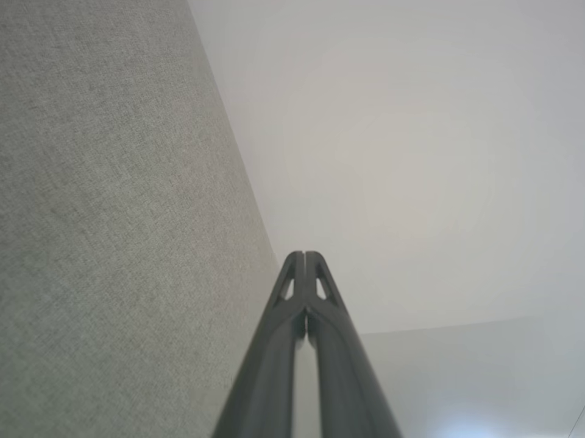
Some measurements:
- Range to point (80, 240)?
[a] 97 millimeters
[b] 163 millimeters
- [b] 163 millimeters
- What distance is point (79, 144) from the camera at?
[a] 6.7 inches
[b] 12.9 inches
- [a] 6.7 inches
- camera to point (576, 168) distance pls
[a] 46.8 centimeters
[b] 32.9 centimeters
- [a] 46.8 centimeters
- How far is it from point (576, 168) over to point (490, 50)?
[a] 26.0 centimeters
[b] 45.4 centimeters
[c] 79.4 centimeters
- [a] 26.0 centimeters
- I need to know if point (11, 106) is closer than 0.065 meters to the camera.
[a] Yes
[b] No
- [b] No
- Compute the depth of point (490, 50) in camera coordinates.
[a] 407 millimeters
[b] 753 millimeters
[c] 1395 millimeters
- [a] 407 millimeters
